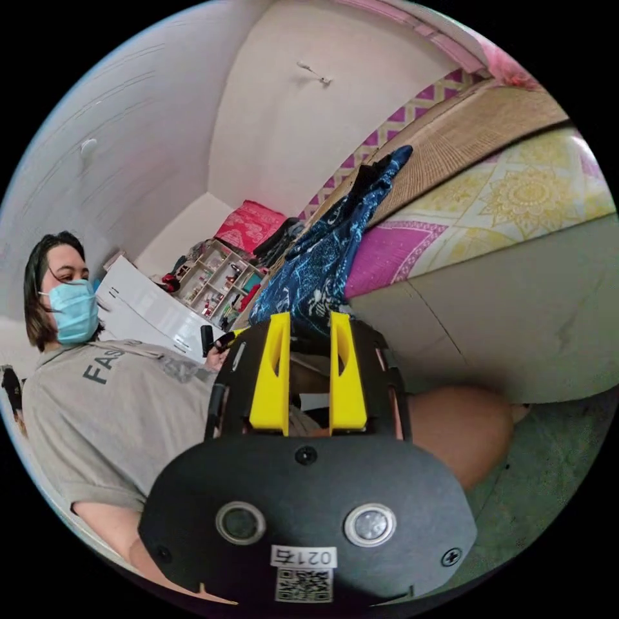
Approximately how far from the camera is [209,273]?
3.146 meters

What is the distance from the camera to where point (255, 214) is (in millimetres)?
3219

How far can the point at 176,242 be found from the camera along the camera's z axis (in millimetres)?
2971

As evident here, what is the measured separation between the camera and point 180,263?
9.325ft

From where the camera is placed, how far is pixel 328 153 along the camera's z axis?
191.2 cm

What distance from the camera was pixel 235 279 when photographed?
127.99 inches

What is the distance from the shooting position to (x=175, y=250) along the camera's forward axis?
2946 mm
